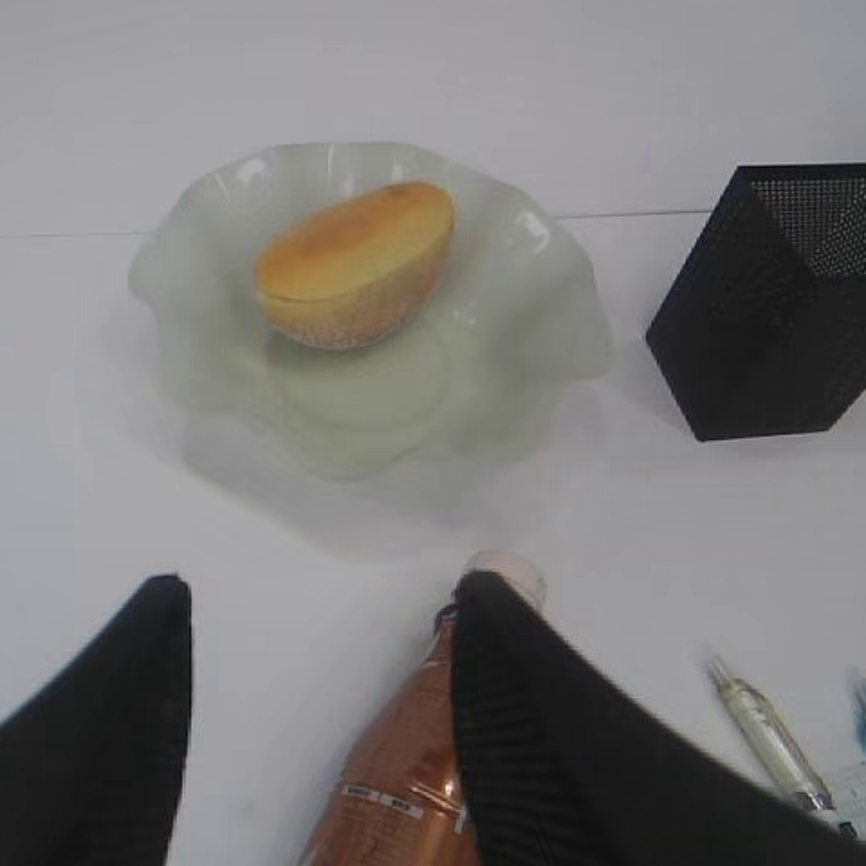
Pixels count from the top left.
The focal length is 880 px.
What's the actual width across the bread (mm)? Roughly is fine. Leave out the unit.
66
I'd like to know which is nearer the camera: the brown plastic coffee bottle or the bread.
brown plastic coffee bottle
